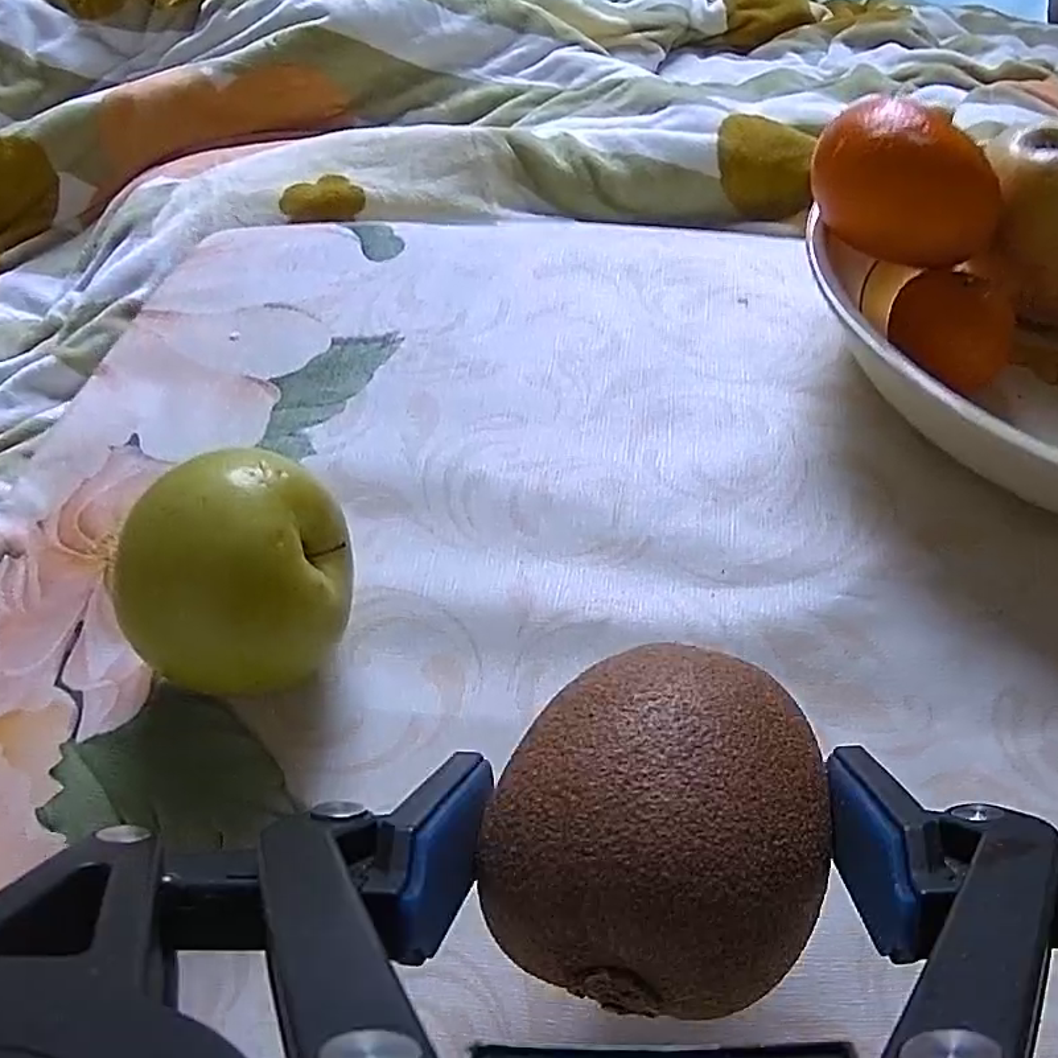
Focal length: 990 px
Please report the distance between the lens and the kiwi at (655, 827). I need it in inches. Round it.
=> 5 inches.
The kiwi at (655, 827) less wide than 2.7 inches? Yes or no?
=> Yes.
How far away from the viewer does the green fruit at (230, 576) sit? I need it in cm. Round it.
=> 18 centimeters.
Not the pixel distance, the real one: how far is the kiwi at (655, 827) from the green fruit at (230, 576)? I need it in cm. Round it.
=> 11 centimeters.
